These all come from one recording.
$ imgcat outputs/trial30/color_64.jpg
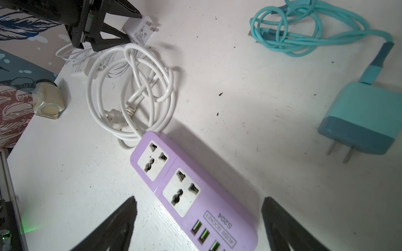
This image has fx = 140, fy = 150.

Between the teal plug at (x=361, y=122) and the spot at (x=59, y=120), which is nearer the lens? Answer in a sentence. The teal plug at (x=361, y=122) sits closer.
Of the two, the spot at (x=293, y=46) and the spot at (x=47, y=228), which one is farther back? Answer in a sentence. The spot at (x=47, y=228) is further.
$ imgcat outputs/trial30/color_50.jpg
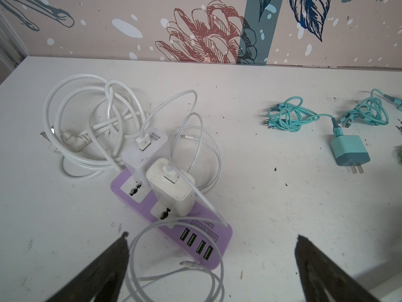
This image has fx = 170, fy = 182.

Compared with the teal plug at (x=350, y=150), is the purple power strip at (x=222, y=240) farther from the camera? No.
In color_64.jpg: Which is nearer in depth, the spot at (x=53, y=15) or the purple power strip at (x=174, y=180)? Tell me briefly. The purple power strip at (x=174, y=180).
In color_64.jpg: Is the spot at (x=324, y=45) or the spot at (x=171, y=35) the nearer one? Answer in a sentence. The spot at (x=324, y=45) sits closer.
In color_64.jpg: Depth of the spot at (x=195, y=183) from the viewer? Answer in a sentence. I'd estimate 14.7 cm.
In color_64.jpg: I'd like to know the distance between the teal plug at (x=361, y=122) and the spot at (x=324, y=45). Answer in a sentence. It comes to 8.5 cm.
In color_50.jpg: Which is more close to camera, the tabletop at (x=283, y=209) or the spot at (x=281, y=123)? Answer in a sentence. The tabletop at (x=283, y=209) is nearer the lens.
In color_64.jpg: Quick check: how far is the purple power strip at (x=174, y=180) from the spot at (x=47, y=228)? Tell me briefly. Close to 31.5 cm.
